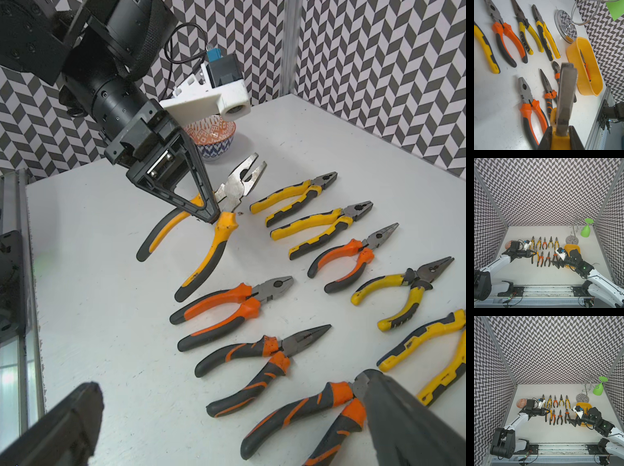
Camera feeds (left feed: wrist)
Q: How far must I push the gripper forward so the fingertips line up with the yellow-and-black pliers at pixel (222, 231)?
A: 6.4 inches
